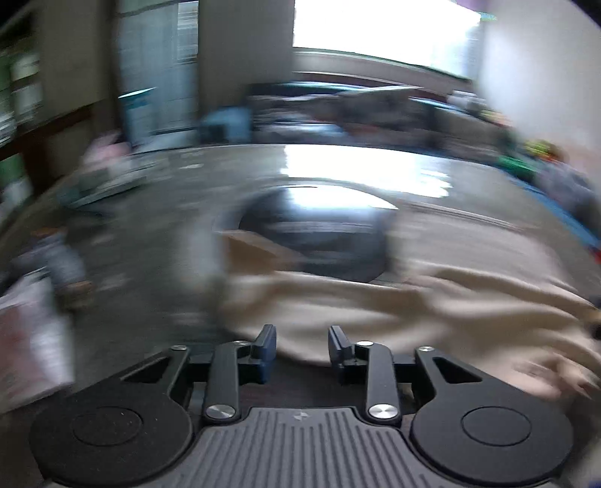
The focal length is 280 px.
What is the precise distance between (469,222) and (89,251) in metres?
0.520

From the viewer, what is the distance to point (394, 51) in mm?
2117

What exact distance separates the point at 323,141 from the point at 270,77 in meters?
0.718

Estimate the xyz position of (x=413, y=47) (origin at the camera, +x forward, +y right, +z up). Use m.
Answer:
(2.064, 1.147, 2.232)

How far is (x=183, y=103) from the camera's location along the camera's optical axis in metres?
3.286

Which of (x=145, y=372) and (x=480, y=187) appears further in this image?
(x=480, y=187)

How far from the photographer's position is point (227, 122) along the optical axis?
1.227m

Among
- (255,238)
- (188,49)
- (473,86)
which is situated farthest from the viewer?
(188,49)

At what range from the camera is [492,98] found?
204.3 centimetres

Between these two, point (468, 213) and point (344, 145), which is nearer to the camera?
point (468, 213)

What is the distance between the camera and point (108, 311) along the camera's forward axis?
208 millimetres

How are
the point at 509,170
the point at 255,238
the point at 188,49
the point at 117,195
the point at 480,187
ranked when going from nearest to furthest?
the point at 255,238 → the point at 117,195 → the point at 480,187 → the point at 509,170 → the point at 188,49

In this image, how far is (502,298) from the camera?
245 millimetres

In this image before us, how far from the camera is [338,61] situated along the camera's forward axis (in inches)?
83.07

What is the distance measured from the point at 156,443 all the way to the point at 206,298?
0.193 metres

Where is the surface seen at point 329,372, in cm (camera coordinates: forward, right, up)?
(18.6, 1.9, -7.7)

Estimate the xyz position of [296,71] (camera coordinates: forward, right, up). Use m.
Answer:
(1.707, -0.047, 1.417)

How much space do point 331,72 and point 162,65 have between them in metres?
2.618

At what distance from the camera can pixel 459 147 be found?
1.808m

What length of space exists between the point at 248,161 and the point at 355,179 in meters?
0.198

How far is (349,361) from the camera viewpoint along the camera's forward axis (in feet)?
0.327

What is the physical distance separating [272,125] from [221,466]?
1767 mm

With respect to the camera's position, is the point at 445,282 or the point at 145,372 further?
the point at 445,282
